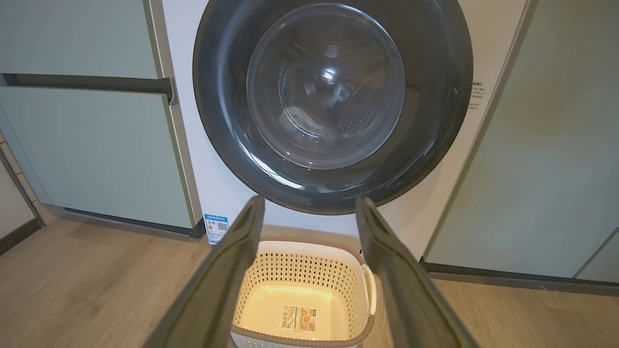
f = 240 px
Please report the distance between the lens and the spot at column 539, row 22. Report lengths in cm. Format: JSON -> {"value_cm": 33.4}
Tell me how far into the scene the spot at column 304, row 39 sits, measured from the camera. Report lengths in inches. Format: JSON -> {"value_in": 16.2}
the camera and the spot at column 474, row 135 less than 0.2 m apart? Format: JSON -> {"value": false}
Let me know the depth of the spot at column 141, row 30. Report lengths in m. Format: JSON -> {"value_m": 0.427}
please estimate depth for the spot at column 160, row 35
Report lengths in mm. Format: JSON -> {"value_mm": 430}
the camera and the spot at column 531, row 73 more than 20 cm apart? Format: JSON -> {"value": true}
